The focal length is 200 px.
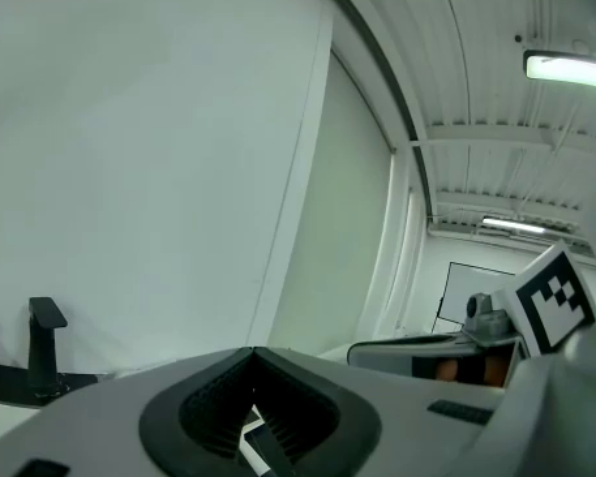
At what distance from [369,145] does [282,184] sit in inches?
50.03

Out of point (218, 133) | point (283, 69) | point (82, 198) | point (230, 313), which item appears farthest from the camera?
point (283, 69)

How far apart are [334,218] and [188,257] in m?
0.893

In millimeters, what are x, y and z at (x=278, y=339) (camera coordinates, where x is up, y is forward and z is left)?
(-490, 881, 81)

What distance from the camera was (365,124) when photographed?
57.13 inches

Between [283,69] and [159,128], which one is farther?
[283,69]

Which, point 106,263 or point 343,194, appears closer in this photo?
point 106,263

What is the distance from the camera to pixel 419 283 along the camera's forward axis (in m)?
4.100

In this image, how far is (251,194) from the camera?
0.496m

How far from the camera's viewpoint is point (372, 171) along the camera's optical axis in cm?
158.8

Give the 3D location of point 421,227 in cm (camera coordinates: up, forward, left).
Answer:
(21.4, 336.3, -220.4)

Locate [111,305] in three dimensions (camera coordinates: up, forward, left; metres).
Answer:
(-0.129, 0.260, 0.355)

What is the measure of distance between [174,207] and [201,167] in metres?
0.110

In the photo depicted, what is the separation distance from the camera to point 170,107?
12.26 inches

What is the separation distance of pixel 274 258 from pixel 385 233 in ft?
5.373

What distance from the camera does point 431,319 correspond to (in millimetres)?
3799

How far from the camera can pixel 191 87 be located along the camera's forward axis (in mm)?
337

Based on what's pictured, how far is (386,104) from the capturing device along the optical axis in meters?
1.531

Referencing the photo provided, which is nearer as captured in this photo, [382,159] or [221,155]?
[221,155]

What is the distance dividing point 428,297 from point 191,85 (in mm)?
5000

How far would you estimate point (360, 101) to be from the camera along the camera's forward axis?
1.371 m

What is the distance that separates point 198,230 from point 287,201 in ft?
0.960

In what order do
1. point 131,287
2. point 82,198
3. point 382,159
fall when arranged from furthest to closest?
point 382,159, point 131,287, point 82,198
